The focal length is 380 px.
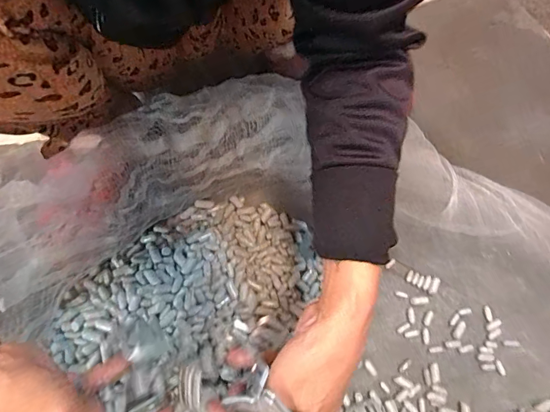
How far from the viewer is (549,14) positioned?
0.794 m

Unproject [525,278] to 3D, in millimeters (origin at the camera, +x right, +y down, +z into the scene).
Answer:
(277, 80, 415)

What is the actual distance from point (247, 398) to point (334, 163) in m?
0.176

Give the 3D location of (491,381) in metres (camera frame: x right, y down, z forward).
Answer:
(0.231, 0.185, 0.407)

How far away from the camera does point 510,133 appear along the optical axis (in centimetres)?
53.8

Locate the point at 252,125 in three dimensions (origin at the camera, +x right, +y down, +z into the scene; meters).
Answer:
(-0.022, -0.083, 0.388)

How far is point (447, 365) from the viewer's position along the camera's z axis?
0.413 m

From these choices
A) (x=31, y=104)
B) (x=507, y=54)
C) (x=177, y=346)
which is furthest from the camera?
(x=507, y=54)

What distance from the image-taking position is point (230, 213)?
0.468m

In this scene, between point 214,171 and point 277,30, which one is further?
point 214,171

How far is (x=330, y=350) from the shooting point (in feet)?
0.827

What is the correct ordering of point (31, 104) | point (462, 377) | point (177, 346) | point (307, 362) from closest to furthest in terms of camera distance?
1. point (31, 104)
2. point (307, 362)
3. point (177, 346)
4. point (462, 377)

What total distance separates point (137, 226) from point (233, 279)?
12.5 cm

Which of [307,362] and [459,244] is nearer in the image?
[307,362]

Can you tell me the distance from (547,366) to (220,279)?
0.352m

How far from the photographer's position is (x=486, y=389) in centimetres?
40.4

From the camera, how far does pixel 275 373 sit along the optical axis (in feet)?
0.861

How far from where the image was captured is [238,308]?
396 millimetres

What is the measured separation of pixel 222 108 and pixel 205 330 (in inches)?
8.49

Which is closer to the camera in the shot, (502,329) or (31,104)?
(31,104)

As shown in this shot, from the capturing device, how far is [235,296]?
1.312 ft

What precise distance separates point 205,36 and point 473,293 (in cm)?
42.1

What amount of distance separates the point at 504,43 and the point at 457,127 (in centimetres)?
16.3
